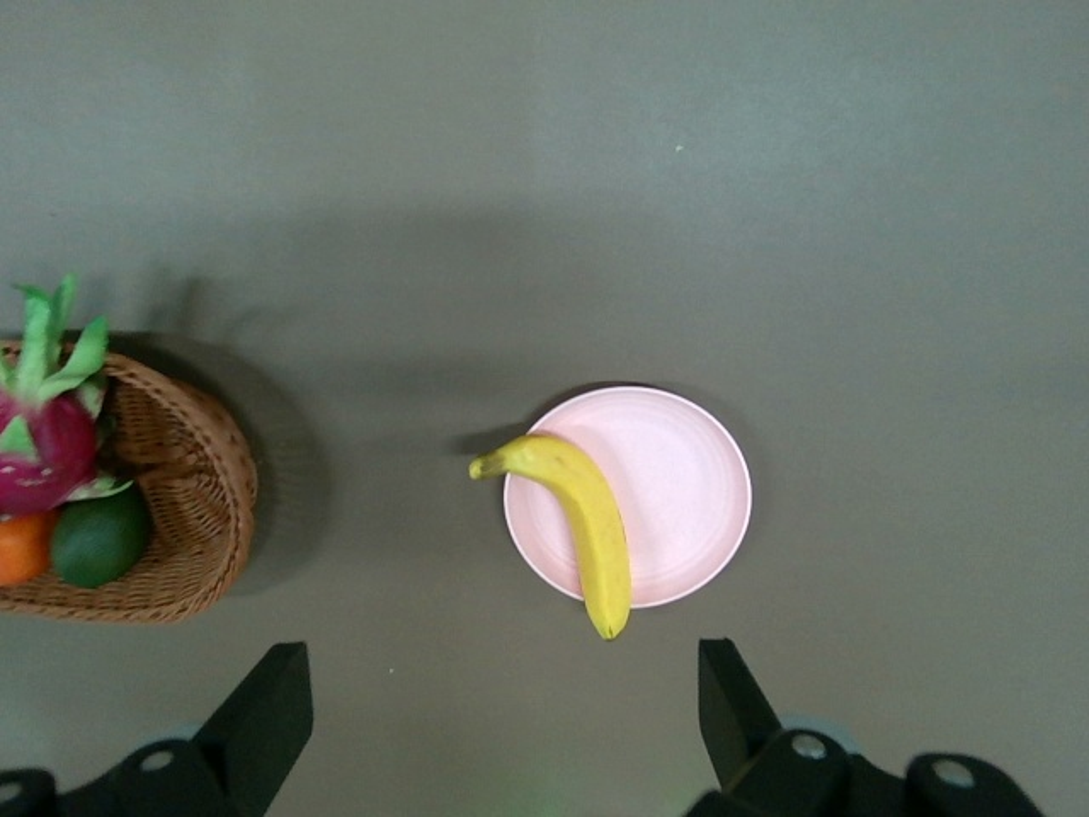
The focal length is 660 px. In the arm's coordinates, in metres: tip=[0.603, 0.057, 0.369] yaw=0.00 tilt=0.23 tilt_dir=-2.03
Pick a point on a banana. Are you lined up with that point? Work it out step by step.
Banana: pixel (541, 458)
Spot straight below the gripper: (578, 338)
Gap right in the image ≈ -0.025 m
Gap up in the image ≈ -0.083 m
Image right, in the arm's axes = (cos(yaw), sin(yaw)) = (cos(0.00), sin(0.00)) = (1.000, 0.000)
Image up, in the arm's axes = (-sin(yaw), cos(yaw)) = (0.000, 1.000)
Move = gap right * image right + gap up * image up = -0.025 * (1.000, 0.000) + (-0.083) * (0.000, 1.000) = (-0.025, -0.083) m
Goal = tip + move = (0.603, 0.057) + (-0.025, -0.083) = (0.578, -0.026) m
Distance to move = sqrt((-0.025)^2 + (-0.083)^2) = 0.087 m
Lined up (within 0.02 m)? 0.087 >= 0.02, so no
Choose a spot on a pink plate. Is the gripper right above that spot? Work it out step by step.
Pink plate: pixel (671, 463)
Spot straight below the gripper: (578, 338)
Gap right in the image ≈ 0.075 m
Gap up in the image ≈ -0.101 m
Image right, in the arm's axes = (cos(yaw), sin(yaw)) = (cos(0.00), sin(0.00)) = (1.000, 0.000)
Image up, in the arm's axes = (-sin(yaw), cos(yaw)) = (0.000, 1.000)
Move = gap right * image right + gap up * image up = 0.075 * (1.000, 0.000) + (-0.101) * (0.000, 1.000) = (0.075, -0.101) m
Goal = tip + move = (0.603, 0.057) + (0.075, -0.101) = (0.678, -0.044) m
Distance to move = sqrt(0.075^2 + (-0.101)^2) = 0.126 m
Lined up (within 0.02 m)? 0.126 >= 0.02, so no
